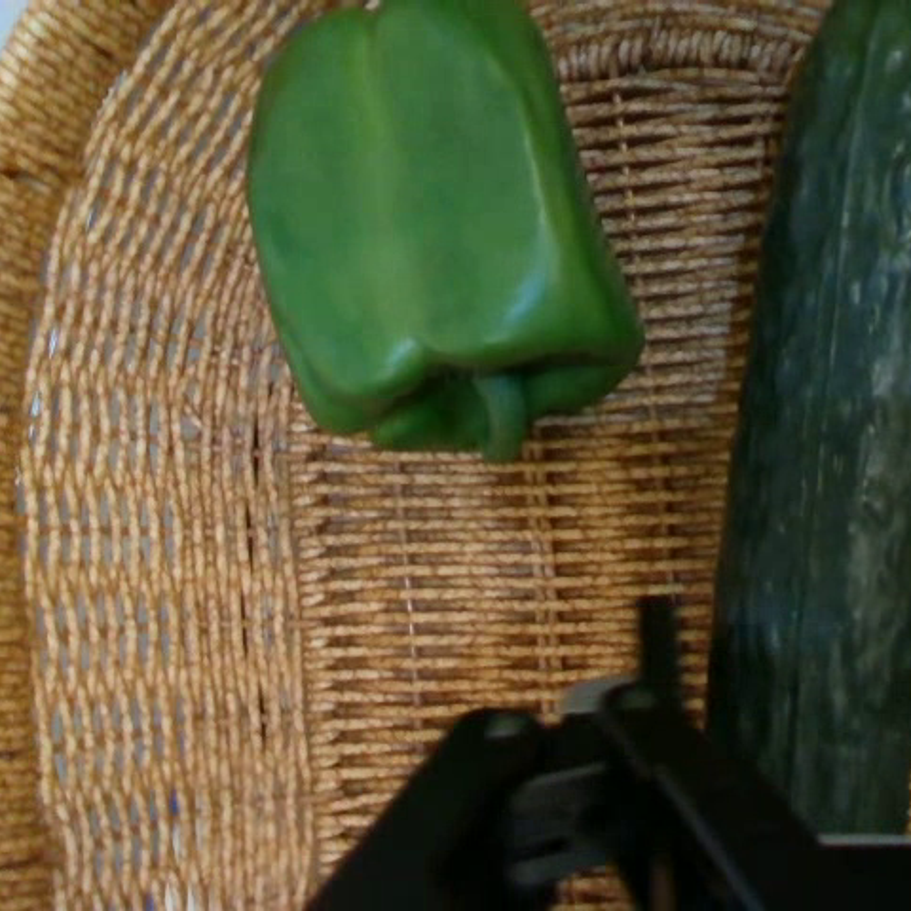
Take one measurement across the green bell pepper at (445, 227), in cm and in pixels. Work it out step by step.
Actual span ~ 6.1 cm
Endpoints: (266, 288), (586, 180)
Span in the image = sqrt((586 - 266)**2 + (288 - 180)**2) = 338 px
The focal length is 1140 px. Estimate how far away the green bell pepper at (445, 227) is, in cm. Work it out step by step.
Distance = focal length * actual span / span in the image = 1140 * 6.1 / 338 = 20.6 cm
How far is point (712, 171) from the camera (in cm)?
25.5
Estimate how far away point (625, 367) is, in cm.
23.9
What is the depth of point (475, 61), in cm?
20.2
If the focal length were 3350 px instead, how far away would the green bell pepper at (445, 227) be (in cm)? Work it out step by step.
Distance = focal length * actual span / span in the image = 3350 * 6.1 / 338 = 60.5 cm
